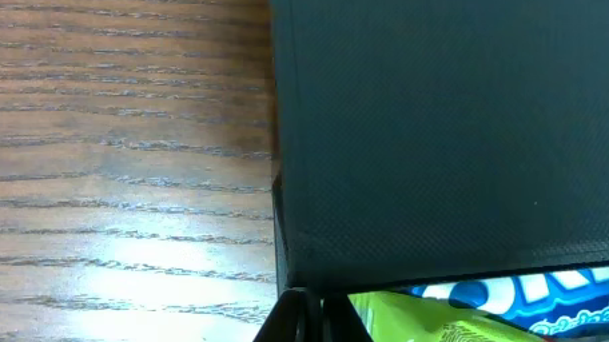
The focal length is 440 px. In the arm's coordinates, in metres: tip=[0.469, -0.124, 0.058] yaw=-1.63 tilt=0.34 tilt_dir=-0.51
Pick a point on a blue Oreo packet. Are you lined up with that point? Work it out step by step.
Blue Oreo packet: pixel (576, 303)
Spot straight below the gripper: (280, 223)
Offset right in the image ~ 0.086 m
Offset up in the image ~ -0.015 m
Image right, in the arm's axes = (cos(yaw), sin(yaw)) = (cos(-1.63), sin(-1.63)) = (-0.059, -0.998)
Image up, in the arm's axes = (-sin(yaw), cos(yaw)) = (0.998, -0.059)
Move = offset right * image right + offset up * image up = 0.086 * (-0.059, -0.998) + (-0.015) * (0.998, -0.059) = (-0.020, -0.085) m
New position = tip + move = (0.469, -0.124) + (-0.020, -0.085) = (0.449, -0.209) m
Distance to move = sqrt((-0.020)**2 + (-0.085)**2) = 0.087 m
Lined up (within 0.02 m)? 0.087 >= 0.02, so no
